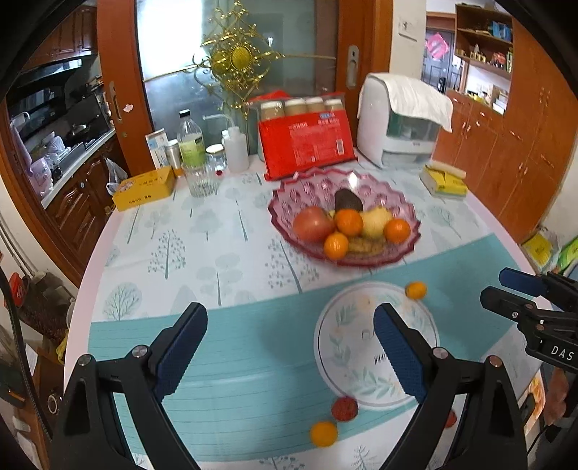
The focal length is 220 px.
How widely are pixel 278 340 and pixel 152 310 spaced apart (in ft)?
0.711

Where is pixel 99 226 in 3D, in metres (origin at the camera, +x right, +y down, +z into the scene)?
(-1.367, -0.136, 1.184)

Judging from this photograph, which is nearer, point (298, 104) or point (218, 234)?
point (218, 234)

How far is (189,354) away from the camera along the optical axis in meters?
0.085

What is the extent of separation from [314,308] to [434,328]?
205 mm

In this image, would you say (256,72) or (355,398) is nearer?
(355,398)

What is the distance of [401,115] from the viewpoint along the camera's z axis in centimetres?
44.8

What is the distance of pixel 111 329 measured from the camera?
277 mm

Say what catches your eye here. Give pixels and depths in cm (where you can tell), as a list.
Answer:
- white appliance (397, 123): 49.5 cm
- red snack package (307, 145): 52.6 cm
- apple (313, 224): 34.0 cm
- red fruit (345, 409): 20.1 cm
- pink glass fruit bowl (285, 188)
- yellow box (145, 188): 49.2 cm

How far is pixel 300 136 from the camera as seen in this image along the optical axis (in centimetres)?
50.8

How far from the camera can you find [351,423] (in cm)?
20.5

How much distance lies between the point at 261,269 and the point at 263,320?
0.094 metres

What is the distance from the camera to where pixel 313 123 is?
0.509 m

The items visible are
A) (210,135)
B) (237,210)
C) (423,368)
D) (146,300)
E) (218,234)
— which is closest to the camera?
(423,368)

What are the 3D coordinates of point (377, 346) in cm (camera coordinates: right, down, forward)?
(12.9, 14.5, 27.7)

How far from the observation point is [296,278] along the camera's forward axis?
0.360m

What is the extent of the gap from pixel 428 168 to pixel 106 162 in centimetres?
204.9

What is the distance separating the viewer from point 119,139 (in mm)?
519
